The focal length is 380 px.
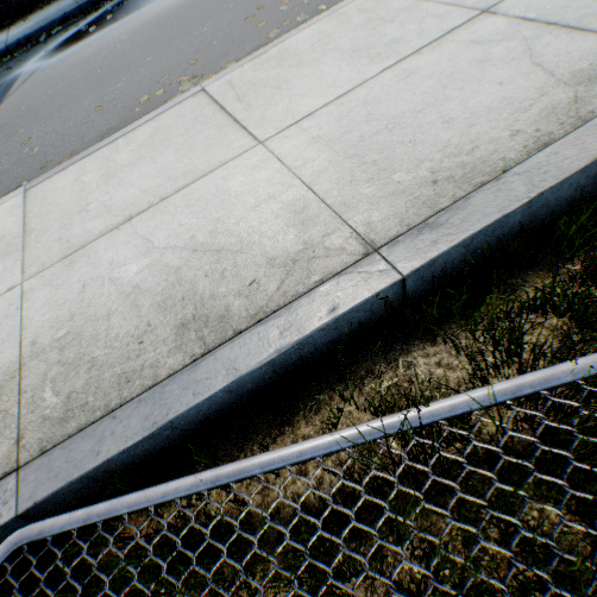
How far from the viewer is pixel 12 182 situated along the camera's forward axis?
3898 mm

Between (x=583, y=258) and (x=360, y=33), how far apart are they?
2595mm

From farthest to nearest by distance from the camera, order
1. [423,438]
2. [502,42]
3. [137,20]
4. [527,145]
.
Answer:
[137,20] → [502,42] → [527,145] → [423,438]

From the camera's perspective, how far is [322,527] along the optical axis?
4.57ft

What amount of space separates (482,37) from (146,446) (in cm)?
318

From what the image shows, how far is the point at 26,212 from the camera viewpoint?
2.98 m

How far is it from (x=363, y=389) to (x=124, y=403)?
106 cm

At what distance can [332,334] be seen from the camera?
1713mm

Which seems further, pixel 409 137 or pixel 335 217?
pixel 409 137

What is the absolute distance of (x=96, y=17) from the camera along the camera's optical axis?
7.62 meters

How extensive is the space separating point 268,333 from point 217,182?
4.18ft

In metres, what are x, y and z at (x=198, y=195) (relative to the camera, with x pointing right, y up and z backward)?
(-0.67, 0.68, -2.44)

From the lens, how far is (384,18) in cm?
316

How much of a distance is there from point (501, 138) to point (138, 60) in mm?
5196

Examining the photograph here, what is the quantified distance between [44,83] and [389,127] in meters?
6.42

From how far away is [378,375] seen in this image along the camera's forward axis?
1666 millimetres

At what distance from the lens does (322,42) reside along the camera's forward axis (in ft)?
10.6

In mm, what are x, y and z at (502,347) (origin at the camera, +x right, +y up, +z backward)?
(811, -194, -1618)

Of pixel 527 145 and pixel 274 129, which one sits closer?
pixel 527 145

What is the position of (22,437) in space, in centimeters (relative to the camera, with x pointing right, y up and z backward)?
(-130, -65, -171)

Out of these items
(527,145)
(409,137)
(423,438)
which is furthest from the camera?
(409,137)

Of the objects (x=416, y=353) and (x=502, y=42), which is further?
(x=502, y=42)

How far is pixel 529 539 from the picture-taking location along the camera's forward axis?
1189 millimetres
